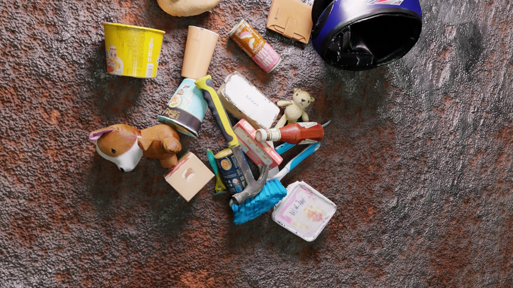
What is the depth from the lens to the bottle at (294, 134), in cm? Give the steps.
Opposite edges: (255, 135), (323, 132)
Actual span across the view ≈ 18.1 cm
Span in pixels = √((323 − 255)² + (135 − 132)²) = 68 px
Focal length ≈ 370 px
Distance from the camera = focal length × actual span / span in pixels = 370 × 18.1 / 68 = 98.5 cm
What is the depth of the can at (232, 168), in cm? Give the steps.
Opposite edges: (220, 150), (240, 192)
Actual span across the view ≈ 12.1 cm
Span in pixels = √((240 − 220)² + (192 − 150)²) = 47 px
Distance from the camera = focal length × actual span / span in pixels = 370 × 12.1 / 47 = 95.3 cm
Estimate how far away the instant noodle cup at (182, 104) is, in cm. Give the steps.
Opposite edges: (194, 80), (164, 122)
Actual span across the view ≈ 12.9 cm
Span in pixels = √((194 − 164)² + (122 − 80)²) = 52 px
Distance from the camera = focal length × actual span / span in pixels = 370 × 12.9 / 52 = 91.8 cm
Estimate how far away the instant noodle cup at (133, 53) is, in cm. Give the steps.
Opposite edges: (104, 32), (165, 32)
Actual span across the view ≈ 14.0 cm
Span in pixels = 165 − 104 = 61 px
Distance from the camera = focal length × actual span / span in pixels = 370 × 14.0 / 61 = 84.9 cm
